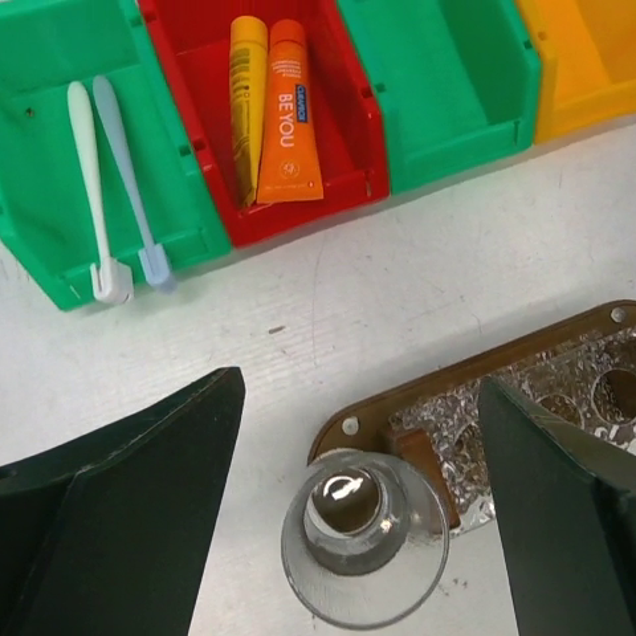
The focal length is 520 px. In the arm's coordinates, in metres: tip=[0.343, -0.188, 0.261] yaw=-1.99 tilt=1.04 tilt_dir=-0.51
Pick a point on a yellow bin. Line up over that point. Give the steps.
Yellow bin: at (607, 52)
Spot straight below the gripper: (325, 395)
Error right in the image ~ 0.233 m
Error up in the image ~ 0.292 m
Image right, in the arm's axes = (cos(yaw), sin(yaw)) = (cos(-1.99), sin(-1.99)) = (-0.407, -0.913)
Image up, in the arm's axes = (-sin(yaw), cos(yaw)) = (0.913, -0.407)
Move = error right * image right + error up * image up = 0.233 * (-0.407, -0.913) + 0.292 * (0.913, -0.407) = (0.172, -0.332) m
Target = tip + move = (0.343, -0.188) + (0.172, -0.332) = (0.515, -0.520) m
Distance to move = sqrt(0.172**2 + (-0.332)**2) = 0.374 m
Lined up before the move (within 0.02 m)? 0.374 >= 0.02, so no
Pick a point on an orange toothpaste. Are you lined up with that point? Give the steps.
Orange toothpaste: at (292, 178)
Spot straight below the gripper: (325, 395)
Error right in the image ~ -0.028 m
Error up in the image ~ 0.146 m
Image right, in the arm's axes = (cos(yaw), sin(yaw)) = (cos(-1.99), sin(-1.99)) = (-0.407, -0.913)
Image up, in the arm's axes = (-sin(yaw), cos(yaw)) = (0.913, -0.407)
Move = error right * image right + error up * image up = -0.028 * (-0.407, -0.913) + 0.146 * (0.913, -0.407) = (0.145, -0.034) m
Target = tip + move = (0.343, -0.188) + (0.145, -0.034) = (0.488, -0.222) m
Distance to move = sqrt(0.145**2 + (-0.034)**2) = 0.149 m
Lined up (within 0.02 m)? 0.149 >= 0.02, so no
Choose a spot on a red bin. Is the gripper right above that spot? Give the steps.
Red bin: at (188, 32)
Spot straight below the gripper: (325, 395)
Error right in the image ~ -0.109 m
Error up in the image ~ 0.264 m
Image right, in the arm's axes = (cos(yaw), sin(yaw)) = (cos(-1.99), sin(-1.99)) = (-0.407, -0.913)
Image up, in the arm's axes = (-sin(yaw), cos(yaw)) = (0.913, -0.407)
Move = error right * image right + error up * image up = -0.109 * (-0.407, -0.913) + 0.264 * (0.913, -0.407) = (0.285, -0.008) m
Target = tip + move = (0.343, -0.188) + (0.285, -0.008) = (0.628, -0.196) m
Distance to move = sqrt(0.285**2 + (-0.008)**2) = 0.285 m
Lined up (within 0.02 m)? 0.285 >= 0.02, so no
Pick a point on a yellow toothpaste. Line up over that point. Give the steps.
Yellow toothpaste: at (248, 58)
Spot straight below the gripper: (325, 395)
Error right in the image ~ -0.063 m
Error up in the image ~ 0.240 m
Image right, in the arm's axes = (cos(yaw), sin(yaw)) = (cos(-1.99), sin(-1.99)) = (-0.407, -0.913)
Image up, in the arm's axes = (-sin(yaw), cos(yaw)) = (0.913, -0.407)
Move = error right * image right + error up * image up = -0.063 * (-0.407, -0.913) + 0.240 * (0.913, -0.407) = (0.245, -0.040) m
Target = tip + move = (0.343, -0.188) + (0.245, -0.040) = (0.588, -0.228) m
Distance to move = sqrt(0.245**2 + (-0.040)**2) = 0.248 m
Lined up before the move (within 0.02 m)? 0.248 >= 0.02, so no
